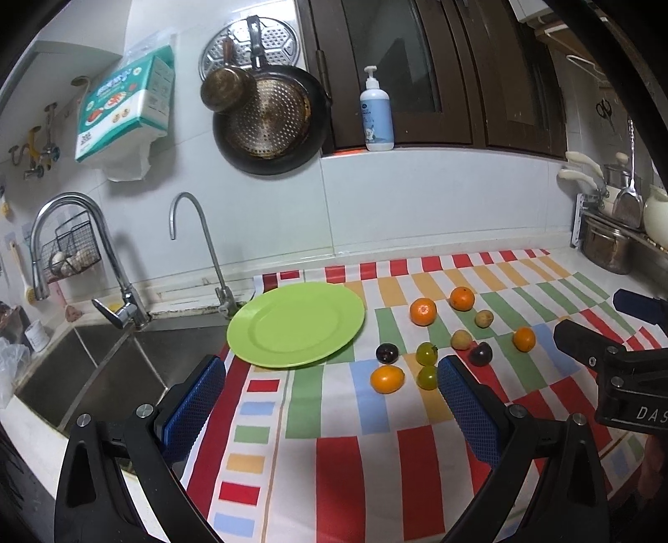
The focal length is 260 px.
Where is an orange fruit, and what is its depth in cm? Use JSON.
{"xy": [423, 310], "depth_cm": 34.6}
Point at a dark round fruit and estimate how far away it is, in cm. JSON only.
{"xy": [388, 351], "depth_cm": 29.6}
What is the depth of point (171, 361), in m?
0.386
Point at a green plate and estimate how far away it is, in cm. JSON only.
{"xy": [295, 325], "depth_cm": 40.1}
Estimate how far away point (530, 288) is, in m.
0.384
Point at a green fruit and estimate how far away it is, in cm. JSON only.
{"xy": [428, 353], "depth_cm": 28.0}
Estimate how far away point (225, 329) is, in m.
0.454
